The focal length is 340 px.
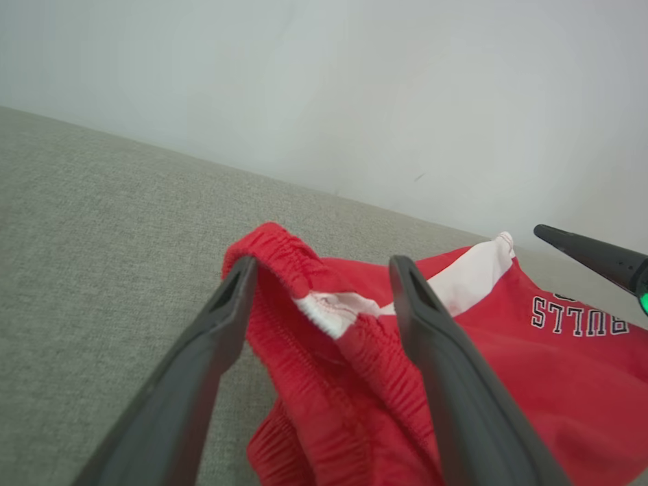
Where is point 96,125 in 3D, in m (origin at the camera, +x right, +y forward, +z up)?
(-0.274, 0.388, 0.142)

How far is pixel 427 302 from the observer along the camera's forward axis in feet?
0.28

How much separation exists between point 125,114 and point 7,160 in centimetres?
22.8

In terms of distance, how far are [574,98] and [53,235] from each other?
656 mm

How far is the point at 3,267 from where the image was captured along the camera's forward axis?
138 mm

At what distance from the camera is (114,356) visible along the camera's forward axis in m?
0.13

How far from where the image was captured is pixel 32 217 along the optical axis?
0.16 m

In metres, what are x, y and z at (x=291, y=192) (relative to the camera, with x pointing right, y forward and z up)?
(-0.030, 0.305, 0.046)

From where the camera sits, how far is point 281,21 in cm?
36.5

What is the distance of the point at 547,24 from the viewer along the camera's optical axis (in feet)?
1.39

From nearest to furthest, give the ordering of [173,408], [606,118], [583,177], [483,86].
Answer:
1. [173,408]
2. [483,86]
3. [606,118]
4. [583,177]

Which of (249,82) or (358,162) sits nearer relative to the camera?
(249,82)

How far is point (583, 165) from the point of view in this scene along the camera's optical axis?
0.59m

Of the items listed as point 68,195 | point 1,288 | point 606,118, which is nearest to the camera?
point 1,288

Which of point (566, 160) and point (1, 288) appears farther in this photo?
point (566, 160)

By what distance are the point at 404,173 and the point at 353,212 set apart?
238 mm

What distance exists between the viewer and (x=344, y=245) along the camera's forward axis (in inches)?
10.22

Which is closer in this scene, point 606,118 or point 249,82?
point 249,82

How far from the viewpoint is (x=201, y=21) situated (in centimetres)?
34.9

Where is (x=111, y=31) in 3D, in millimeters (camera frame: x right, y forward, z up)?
(-226, 337, 225)

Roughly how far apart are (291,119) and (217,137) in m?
0.10

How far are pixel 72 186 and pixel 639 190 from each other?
2.921 ft
